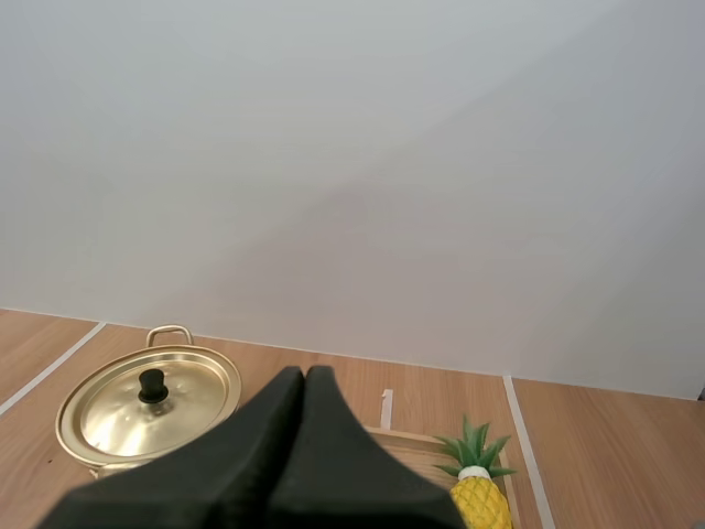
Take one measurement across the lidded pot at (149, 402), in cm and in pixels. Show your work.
Real size ≈ 17.0 cm
Edges: (73, 458), (218, 353)
Apparent size = √((218 − 73)² + (458 − 353)²) = 179 px
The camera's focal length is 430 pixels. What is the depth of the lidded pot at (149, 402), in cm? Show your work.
Depth = focal length × real size ÷ apparent size = 430 × 17.0 ÷ 179 = 40.8 cm
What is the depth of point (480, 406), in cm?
55.2
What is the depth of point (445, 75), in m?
0.449
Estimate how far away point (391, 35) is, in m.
0.439
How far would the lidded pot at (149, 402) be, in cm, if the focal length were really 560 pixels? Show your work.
Depth = focal length × real size ÷ apparent size = 560 × 17.0 ÷ 179 = 53.2 cm
